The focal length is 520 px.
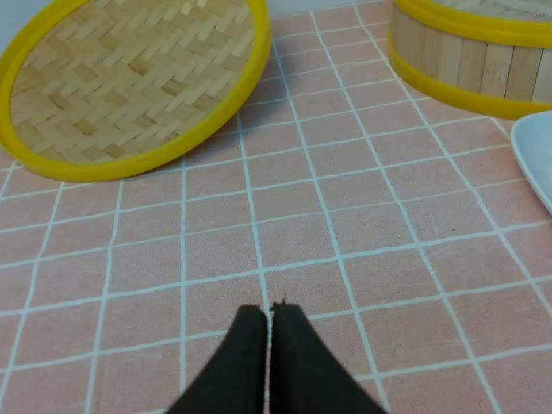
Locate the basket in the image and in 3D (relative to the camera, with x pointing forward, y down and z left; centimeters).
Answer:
(491, 69), at (38.2, -9.8, -15.5)

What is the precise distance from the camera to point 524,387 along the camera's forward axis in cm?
24.3

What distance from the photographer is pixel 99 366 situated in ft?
0.893

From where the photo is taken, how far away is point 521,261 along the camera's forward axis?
0.975 feet

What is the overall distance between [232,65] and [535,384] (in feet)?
1.037

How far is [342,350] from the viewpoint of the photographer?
0.872 ft

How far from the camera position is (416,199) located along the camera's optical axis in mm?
344

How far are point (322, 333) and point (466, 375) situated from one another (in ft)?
0.233

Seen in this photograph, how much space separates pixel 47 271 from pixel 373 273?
0.672 feet

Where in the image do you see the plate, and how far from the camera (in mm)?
[548, 144], 350 mm

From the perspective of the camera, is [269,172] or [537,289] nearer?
[537,289]

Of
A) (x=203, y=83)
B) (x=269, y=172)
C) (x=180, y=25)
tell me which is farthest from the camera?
(x=180, y=25)

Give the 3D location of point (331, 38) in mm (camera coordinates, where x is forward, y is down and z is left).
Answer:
(535, -171, -56)

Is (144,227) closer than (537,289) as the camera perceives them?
No

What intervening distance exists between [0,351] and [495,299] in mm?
272

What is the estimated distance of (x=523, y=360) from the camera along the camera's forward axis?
253mm

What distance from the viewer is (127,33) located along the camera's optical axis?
49.2 cm

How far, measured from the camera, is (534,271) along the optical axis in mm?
291

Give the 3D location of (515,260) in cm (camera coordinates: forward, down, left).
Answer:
(29.8, 3.0, -13.5)
